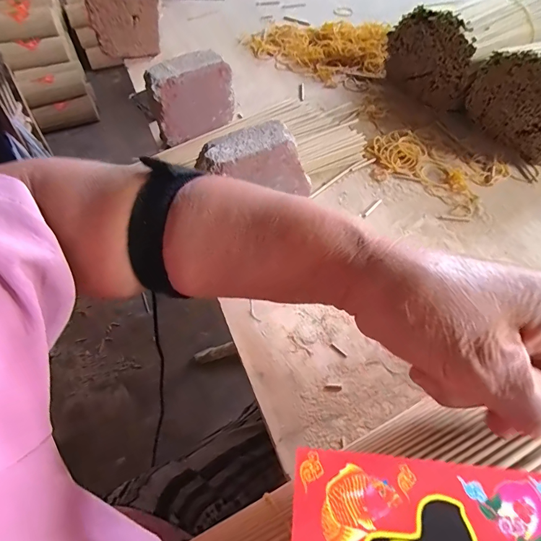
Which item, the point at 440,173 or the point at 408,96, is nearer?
the point at 440,173

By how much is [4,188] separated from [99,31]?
0.568 metres

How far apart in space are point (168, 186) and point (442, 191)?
38.2 centimetres

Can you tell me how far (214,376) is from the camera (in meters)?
1.137

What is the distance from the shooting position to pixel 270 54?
2.339ft

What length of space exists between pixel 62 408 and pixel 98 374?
0.127 metres

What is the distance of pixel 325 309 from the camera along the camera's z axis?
0.366m

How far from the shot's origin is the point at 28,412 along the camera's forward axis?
7.97 inches

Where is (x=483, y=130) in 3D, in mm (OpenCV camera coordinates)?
(310, -204, 546)

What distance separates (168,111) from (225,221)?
0.349 meters

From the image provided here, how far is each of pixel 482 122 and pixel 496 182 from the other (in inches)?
4.80

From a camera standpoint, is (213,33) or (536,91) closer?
(536,91)

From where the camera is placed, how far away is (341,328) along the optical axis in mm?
352

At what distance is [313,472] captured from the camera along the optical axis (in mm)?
156

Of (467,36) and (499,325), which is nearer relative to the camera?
(499,325)

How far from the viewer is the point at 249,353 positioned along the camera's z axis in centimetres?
33.7

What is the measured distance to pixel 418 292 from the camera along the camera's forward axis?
0.151m

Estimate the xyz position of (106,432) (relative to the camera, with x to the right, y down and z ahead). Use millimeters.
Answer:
(-443, 437, 1012)

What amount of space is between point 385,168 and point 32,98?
1.928m

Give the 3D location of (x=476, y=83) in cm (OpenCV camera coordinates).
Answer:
(29.2, -26.5, 53.1)

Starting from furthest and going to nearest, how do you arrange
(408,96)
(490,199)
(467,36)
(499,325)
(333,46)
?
(333,46) → (408,96) → (467,36) → (490,199) → (499,325)

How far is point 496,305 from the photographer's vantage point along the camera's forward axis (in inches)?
5.80

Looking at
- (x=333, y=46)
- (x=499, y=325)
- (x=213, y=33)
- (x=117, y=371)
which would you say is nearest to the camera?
(x=499, y=325)
